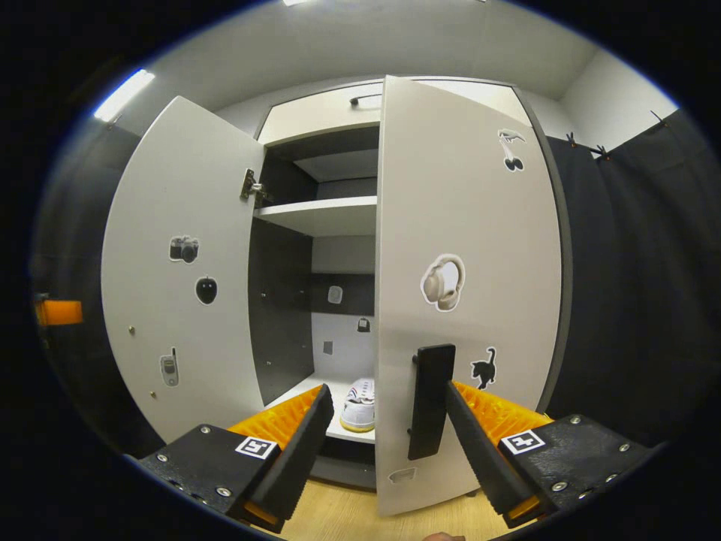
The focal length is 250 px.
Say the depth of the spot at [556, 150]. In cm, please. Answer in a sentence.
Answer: From the viewpoint of this photo, the spot at [556, 150] is 61.9 centimetres away.
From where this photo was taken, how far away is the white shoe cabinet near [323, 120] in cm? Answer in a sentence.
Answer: The estimated depth of the white shoe cabinet near [323, 120] from the camera is 37.0 centimetres.
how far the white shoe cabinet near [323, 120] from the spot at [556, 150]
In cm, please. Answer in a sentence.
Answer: The straight-line distance between the white shoe cabinet near [323, 120] and the spot at [556, 150] is 95.4 centimetres.
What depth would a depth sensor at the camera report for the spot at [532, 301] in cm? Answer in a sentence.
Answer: The spot at [532, 301] sits 24.1 centimetres from the camera.
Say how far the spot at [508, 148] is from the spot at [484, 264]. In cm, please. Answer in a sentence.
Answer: Measured in 3D, the distance from the spot at [508, 148] to the spot at [484, 264] is 19.8 centimetres.
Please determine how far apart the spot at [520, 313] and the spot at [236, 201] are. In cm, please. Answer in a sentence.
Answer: The spot at [520, 313] and the spot at [236, 201] are 46.9 centimetres apart.
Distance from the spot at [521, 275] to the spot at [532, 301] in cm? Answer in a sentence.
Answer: Measured in 3D, the distance from the spot at [532, 301] to the spot at [521, 275] is 4.3 centimetres.
